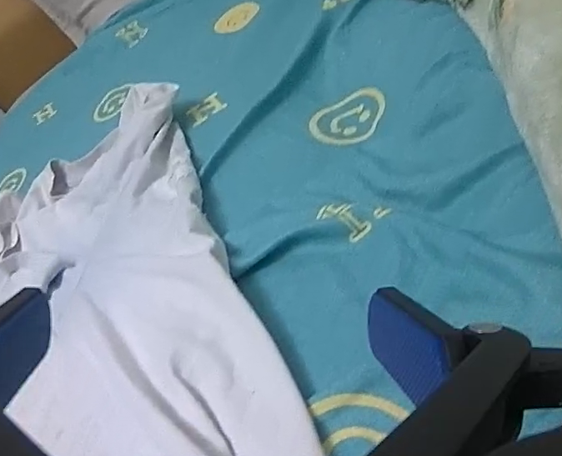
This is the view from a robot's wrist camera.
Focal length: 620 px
Question: Determine whether the surface at column 251, row 111 or the surface at column 447, row 426 is closer to the camera.
Answer: the surface at column 447, row 426

Question: Report the point-to-point distance between the surface at column 447, row 426 and the surface at column 93, row 55.
Answer: approximately 40.2 in

Question: what is distance of the surface at column 93, row 55 to the camera
Answer: approximately 38.7 in

